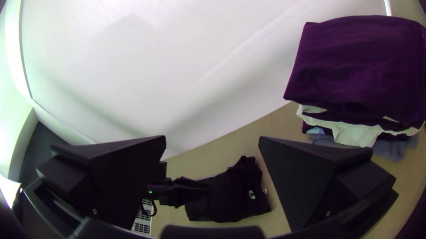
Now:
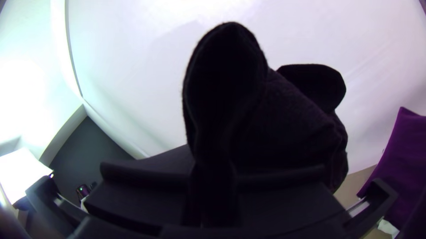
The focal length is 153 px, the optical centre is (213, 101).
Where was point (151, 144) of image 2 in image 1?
[98, 129]
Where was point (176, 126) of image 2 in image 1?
[115, 95]
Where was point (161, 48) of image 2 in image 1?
[100, 19]
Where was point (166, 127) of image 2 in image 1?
[107, 100]
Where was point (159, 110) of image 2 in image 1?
[100, 82]
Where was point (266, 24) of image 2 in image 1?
out of view
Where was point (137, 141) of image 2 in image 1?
[86, 130]
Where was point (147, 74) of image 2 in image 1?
[88, 46]
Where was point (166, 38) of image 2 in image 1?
[104, 9]
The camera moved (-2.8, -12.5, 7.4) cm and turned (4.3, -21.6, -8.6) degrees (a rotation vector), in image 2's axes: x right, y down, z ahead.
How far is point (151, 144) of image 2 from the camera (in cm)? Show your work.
Match in image 1: (98, 129)
Lens distortion: too large to triangulate
Estimated depth: about 89.8 cm
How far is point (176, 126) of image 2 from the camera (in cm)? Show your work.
Match in image 1: (115, 95)
Lens distortion: too large to triangulate
Estimated depth: about 58.8 cm
